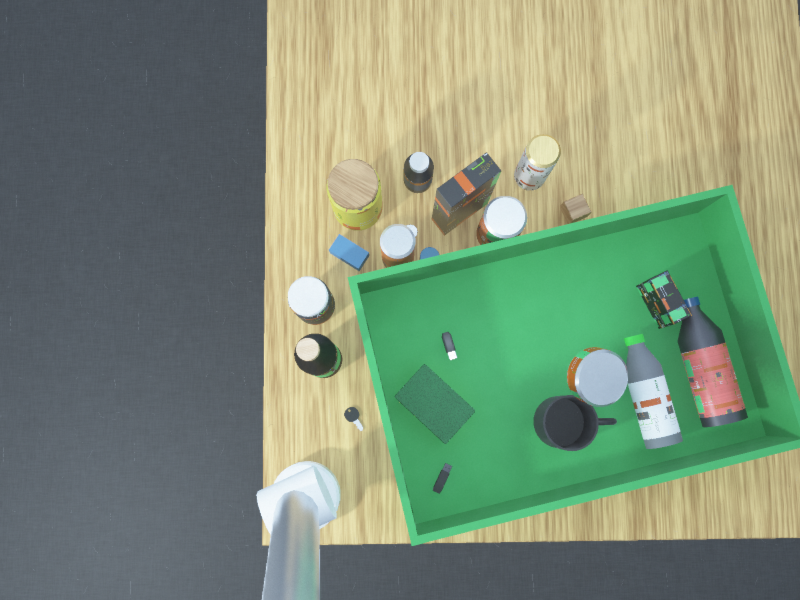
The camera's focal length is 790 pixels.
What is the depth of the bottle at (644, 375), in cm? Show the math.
Real size ≈ 17.3 cm
Edge pixels: (633, 336), (665, 446)
Size in pixels = √((665 − 633)² + (446 − 336)²) = 115 px
Distance from the camera = focal length × real size ÷ size in pixels = 790 × 17.3 ÷ 115 = 118.8 cm
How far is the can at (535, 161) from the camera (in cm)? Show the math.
Real size ≈ 5.0 cm
Edge pixels: (522, 155), (551, 169)
Size in pixels = √((551 − 522)² + (169 − 155)²) = 32 px
Distance from the camera = focal length × real size ÷ size in pixels = 790 × 5.0 ÷ 32 = 123.4 cm
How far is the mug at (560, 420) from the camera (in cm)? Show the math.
Real size ≈ 9.5 cm
Edge pixels: (537, 407), (593, 438)
Size in pixels = √((593 − 537)² + (438 − 407)²) = 64 px
Distance from the camera = focal length × real size ÷ size in pixels = 790 × 9.5 ÷ 64 = 117.3 cm
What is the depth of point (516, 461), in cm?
125.5
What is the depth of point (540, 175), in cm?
122.8
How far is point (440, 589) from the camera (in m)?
2.044
